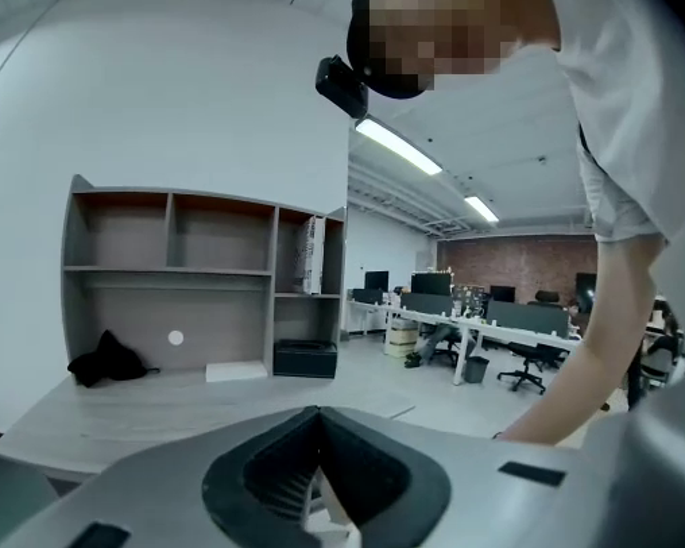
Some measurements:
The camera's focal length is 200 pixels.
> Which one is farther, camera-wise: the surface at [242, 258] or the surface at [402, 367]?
surface at [402, 367]
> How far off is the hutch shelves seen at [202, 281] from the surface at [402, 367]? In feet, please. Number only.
9.8
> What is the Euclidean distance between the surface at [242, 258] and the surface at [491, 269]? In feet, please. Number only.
18.3
